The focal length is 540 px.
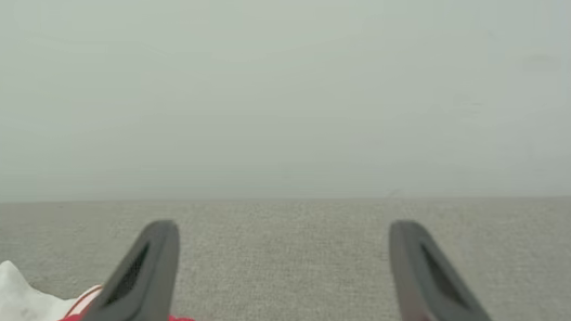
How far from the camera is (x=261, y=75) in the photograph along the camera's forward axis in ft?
1.973

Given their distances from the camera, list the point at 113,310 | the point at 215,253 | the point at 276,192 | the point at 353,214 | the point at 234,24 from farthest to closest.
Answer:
the point at 276,192 → the point at 234,24 → the point at 353,214 → the point at 215,253 → the point at 113,310

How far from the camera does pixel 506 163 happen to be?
60.6 cm

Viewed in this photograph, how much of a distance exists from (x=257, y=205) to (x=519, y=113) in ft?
1.024

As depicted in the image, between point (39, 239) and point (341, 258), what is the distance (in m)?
0.256

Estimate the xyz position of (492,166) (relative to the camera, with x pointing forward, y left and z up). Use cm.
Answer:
(61.0, -23.7, -0.7)

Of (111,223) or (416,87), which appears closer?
(111,223)

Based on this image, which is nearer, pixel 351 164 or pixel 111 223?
pixel 111 223

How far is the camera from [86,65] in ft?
2.051

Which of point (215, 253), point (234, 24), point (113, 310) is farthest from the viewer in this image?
point (234, 24)

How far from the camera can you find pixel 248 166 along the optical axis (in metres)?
0.651

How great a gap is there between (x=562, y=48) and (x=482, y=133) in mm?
115

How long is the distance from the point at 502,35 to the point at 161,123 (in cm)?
38.9

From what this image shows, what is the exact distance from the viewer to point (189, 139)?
2.123 feet

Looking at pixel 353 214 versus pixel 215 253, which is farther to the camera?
pixel 353 214

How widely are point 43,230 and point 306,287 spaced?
0.815 feet

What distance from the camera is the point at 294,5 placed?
0.566m

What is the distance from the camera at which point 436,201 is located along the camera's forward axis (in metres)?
0.447

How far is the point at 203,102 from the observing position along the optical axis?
624mm

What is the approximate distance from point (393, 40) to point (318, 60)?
3.22 inches

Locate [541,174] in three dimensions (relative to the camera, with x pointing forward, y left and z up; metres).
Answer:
(0.605, -0.291, -0.015)

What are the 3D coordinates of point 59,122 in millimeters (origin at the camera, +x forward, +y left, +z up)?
(662, 283, 48)

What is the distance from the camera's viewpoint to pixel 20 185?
28.15 inches
